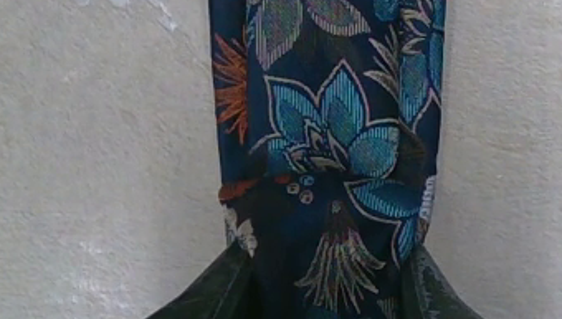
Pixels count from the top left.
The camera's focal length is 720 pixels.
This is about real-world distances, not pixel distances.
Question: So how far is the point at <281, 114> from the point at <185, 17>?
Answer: Just about 30 mm.

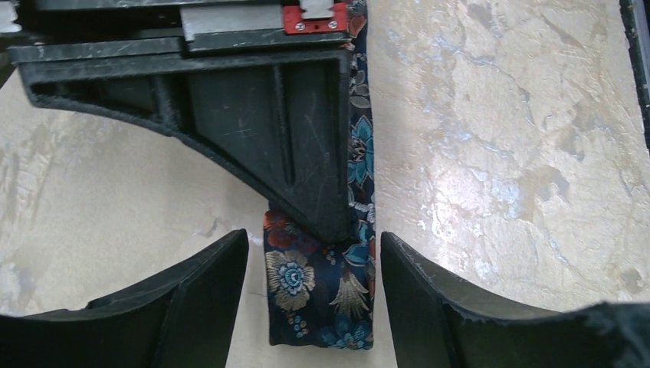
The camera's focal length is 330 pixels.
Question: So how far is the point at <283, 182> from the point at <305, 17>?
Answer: Just about 58 mm.

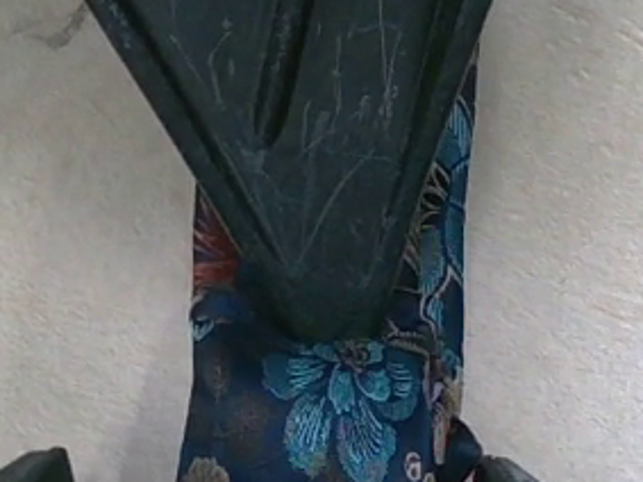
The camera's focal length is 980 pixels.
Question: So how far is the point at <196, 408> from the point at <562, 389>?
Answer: Just about 64 mm.

